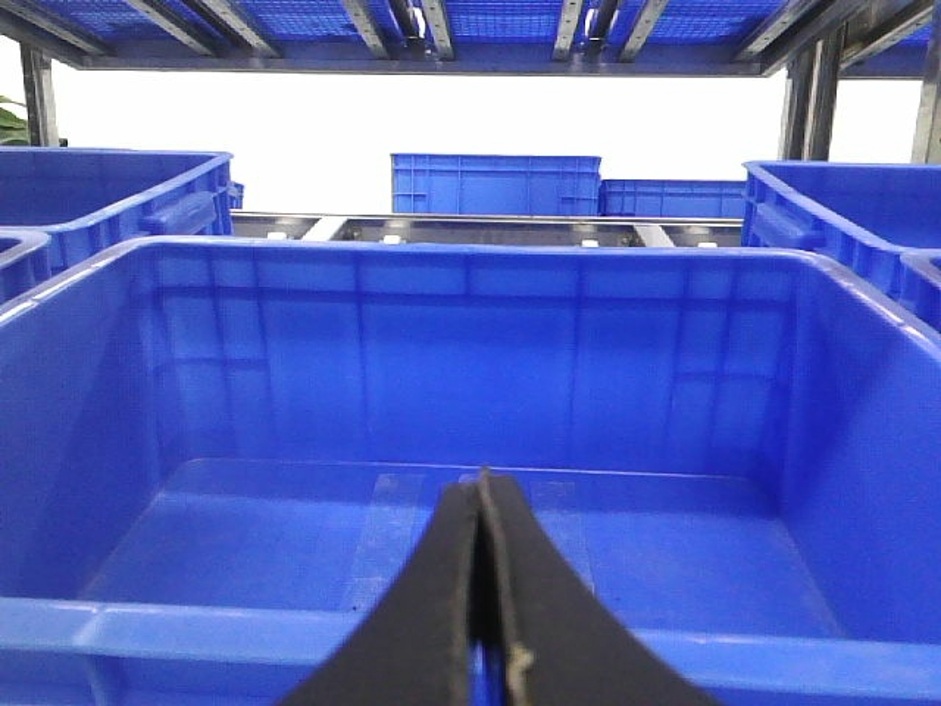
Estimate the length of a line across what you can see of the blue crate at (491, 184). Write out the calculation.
True span ≈ 42.7 cm
Opposite edges: (392, 183), (598, 186)
Apparent span = √((598 − 392)² + (186 − 183)²) = 206 px
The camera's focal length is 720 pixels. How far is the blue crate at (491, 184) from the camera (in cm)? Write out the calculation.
Depth = focal length × true span ÷ apparent span = 720 × 42.7 ÷ 206 = 149.2 cm
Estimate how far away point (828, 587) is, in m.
0.393
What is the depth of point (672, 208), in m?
1.839
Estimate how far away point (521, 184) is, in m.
1.503
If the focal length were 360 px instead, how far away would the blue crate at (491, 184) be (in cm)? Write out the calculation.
Depth = focal length × true span ÷ apparent span = 360 × 42.7 ÷ 206 = 74.6 cm
